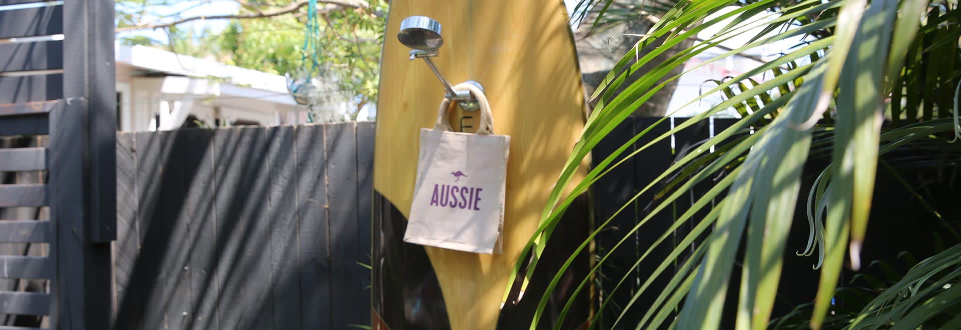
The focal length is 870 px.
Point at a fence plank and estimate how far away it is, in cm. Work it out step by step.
Position in the image: (365, 212)
Opposite edges: (363, 323), (367, 122)
Apparent size = sqrt((367 - 363)^2 + (323 - 122)^2) = 201 px
Physical size: about 70.0 cm
Depth = focal length * physical size / apparent size = 870 * 70.0 / 201 = 303.0 cm
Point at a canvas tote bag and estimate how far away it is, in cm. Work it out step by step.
Position in the image: (459, 185)
Opposite edges: (452, 248), (471, 85)
Apparent size = sqrt((471 - 452)^2 + (248 - 85)^2) = 164 px
Physical size: about 40.0 cm
Depth = focal length * physical size / apparent size = 870 * 40.0 / 164 = 212.2 cm
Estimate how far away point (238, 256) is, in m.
3.196
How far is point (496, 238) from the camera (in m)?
2.076
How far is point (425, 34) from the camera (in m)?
1.946
